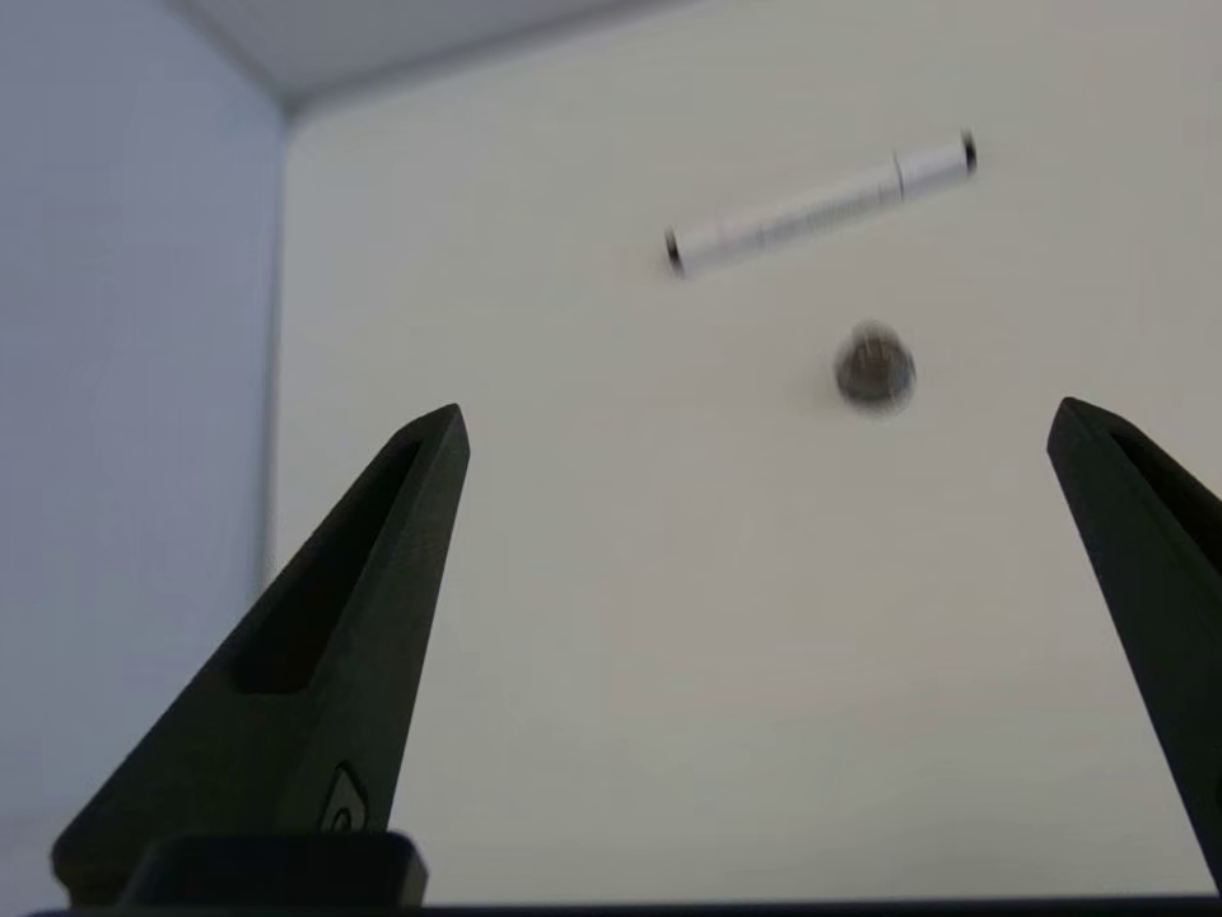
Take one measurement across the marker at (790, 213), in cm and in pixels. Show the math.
Physical size ≈ 16.2 cm
Edges: (668, 255), (975, 150)
Size in the image = sqrt((975 - 668)^2 + (255 - 150)^2) = 324 px
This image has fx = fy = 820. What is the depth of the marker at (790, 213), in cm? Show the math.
Depth = focal length * physical size / size in the image = 820 * 16.2 / 324 = 41.0 cm
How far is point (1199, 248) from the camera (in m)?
0.366
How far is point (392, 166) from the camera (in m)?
0.497
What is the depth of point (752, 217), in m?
0.426
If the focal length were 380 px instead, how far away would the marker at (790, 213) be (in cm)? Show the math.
Depth = focal length * physical size / size in the image = 380 * 16.2 / 324 = 19.0 cm
